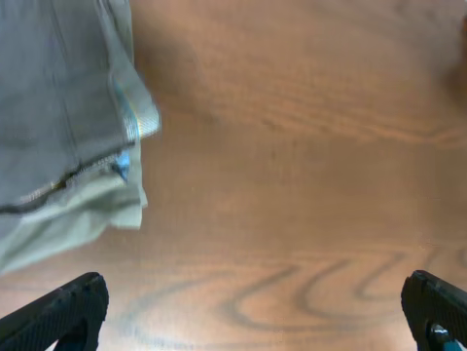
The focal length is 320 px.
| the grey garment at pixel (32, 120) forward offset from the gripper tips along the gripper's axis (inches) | 6.0 |
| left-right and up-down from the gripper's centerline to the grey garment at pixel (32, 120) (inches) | left 6.5, up 0.3 |
